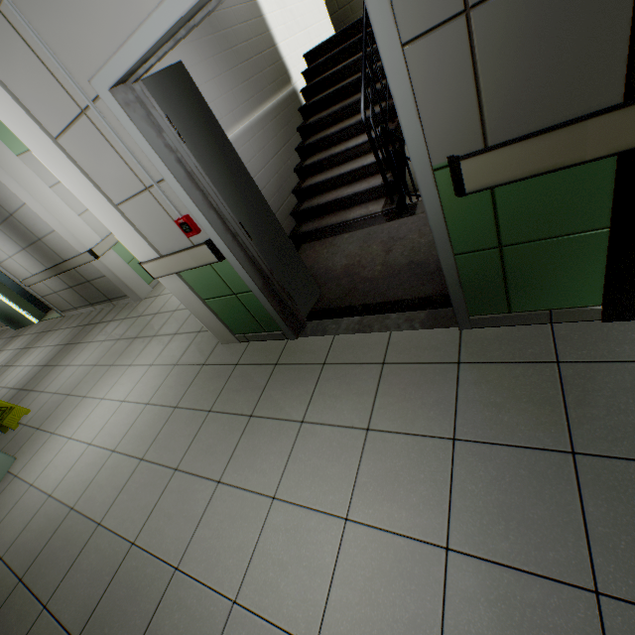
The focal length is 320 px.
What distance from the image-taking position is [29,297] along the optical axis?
8781 mm

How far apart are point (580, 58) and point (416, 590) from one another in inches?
83.3

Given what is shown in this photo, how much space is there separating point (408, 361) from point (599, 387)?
3.23ft

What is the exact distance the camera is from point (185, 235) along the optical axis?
2.40m

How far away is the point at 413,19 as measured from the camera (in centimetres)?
115

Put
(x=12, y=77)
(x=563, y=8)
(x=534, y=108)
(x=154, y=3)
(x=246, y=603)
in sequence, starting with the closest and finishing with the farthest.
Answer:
(x=563, y=8)
(x=534, y=108)
(x=154, y=3)
(x=246, y=603)
(x=12, y=77)

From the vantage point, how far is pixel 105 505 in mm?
2561

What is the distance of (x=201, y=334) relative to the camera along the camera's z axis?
3844 mm

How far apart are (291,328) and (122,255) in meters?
4.44

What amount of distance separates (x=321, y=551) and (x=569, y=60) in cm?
230

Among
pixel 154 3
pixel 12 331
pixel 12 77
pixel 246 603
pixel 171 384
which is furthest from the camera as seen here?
pixel 12 331

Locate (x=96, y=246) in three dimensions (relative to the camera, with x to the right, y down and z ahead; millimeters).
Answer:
(-3667, -1178, 5273)

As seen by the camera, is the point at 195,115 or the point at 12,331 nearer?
the point at 195,115

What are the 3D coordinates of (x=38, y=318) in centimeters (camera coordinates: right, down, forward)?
(-758, 4, 862)

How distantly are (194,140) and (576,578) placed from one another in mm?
2967

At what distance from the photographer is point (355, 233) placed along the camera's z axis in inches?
151

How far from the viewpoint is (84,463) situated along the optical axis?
3.10 metres

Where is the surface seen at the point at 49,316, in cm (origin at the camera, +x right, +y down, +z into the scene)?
(-724, -4, 856)

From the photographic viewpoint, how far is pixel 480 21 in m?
1.09

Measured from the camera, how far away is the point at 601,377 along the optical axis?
5.19ft

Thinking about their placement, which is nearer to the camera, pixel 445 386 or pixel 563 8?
pixel 563 8

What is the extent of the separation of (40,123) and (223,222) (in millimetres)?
1269
